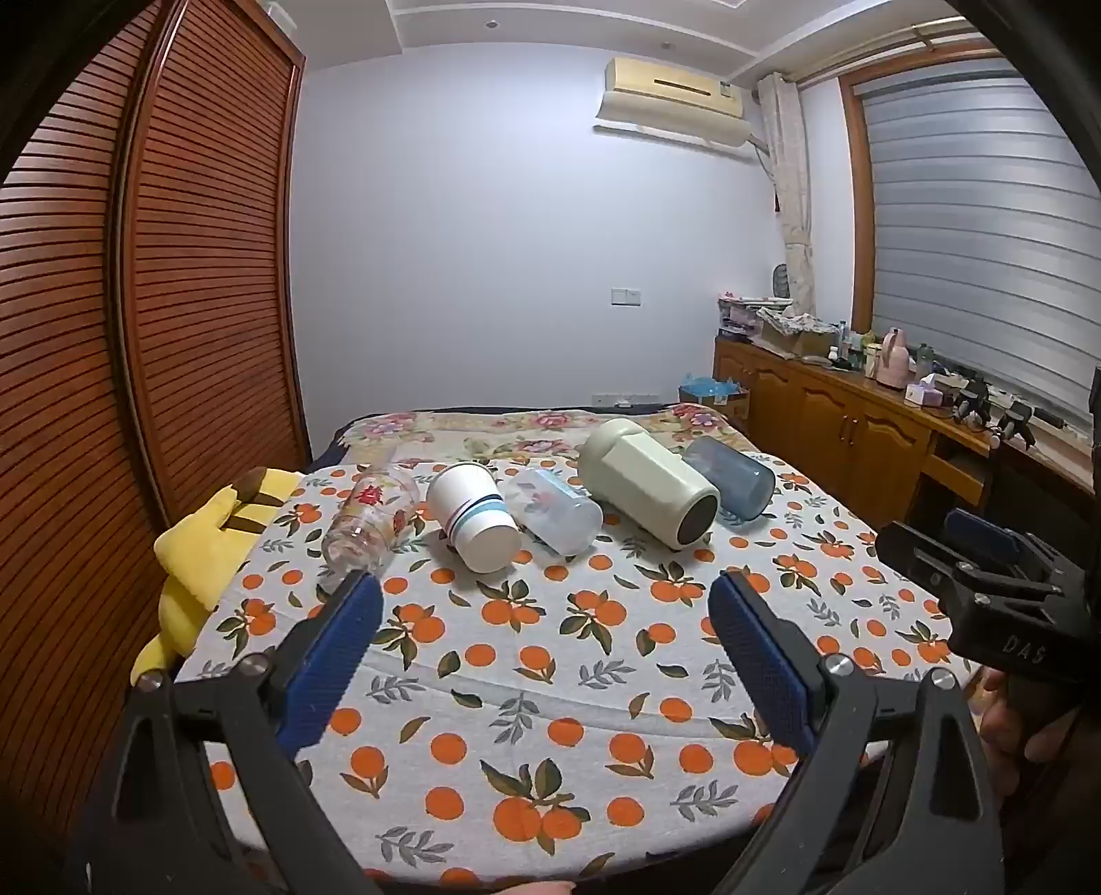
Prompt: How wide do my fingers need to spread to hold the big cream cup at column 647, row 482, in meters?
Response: Around 0.075 meters across.

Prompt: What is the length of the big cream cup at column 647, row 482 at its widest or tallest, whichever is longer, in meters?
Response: It comes to about 0.151 meters.

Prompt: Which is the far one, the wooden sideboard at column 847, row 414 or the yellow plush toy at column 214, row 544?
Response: The wooden sideboard is further away.

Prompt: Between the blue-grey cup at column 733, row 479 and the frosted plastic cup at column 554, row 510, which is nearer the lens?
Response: Looks like the frosted plastic cup.

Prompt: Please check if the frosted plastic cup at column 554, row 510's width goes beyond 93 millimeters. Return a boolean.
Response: False

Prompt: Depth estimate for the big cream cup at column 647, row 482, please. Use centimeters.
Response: That's 37.9 centimeters.

